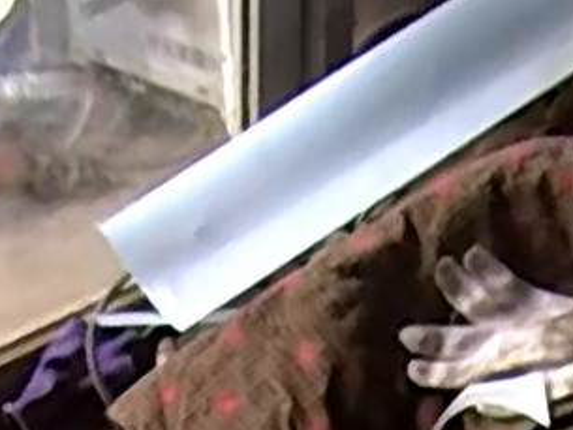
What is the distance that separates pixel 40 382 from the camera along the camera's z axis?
3.810ft

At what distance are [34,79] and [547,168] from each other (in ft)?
3.142

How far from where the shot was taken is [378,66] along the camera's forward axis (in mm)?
1093

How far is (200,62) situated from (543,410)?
30.33 inches

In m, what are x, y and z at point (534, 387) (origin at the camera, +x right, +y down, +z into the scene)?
(0.191, 0.134, 0.930)

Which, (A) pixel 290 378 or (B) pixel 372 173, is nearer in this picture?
(A) pixel 290 378

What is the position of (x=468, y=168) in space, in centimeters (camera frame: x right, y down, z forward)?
(15.1, -3.9, 100.4)

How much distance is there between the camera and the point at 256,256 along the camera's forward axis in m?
1.077

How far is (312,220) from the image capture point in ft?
3.555

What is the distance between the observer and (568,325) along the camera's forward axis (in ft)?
3.174

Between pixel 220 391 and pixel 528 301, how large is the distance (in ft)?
0.865

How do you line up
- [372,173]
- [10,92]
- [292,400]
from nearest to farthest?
[292,400], [372,173], [10,92]

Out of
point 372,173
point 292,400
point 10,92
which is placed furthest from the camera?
point 10,92

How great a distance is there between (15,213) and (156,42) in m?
0.264

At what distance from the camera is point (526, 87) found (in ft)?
3.675

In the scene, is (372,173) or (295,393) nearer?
(295,393)

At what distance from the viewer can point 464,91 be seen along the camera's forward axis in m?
1.108

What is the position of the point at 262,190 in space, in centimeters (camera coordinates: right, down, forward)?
(-2.1, -2.2, 108.4)

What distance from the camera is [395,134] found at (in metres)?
1.093

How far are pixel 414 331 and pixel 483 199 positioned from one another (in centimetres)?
12.1

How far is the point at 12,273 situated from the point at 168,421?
0.549 m

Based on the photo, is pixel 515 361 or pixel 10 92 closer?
pixel 515 361

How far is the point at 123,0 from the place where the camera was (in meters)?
1.473
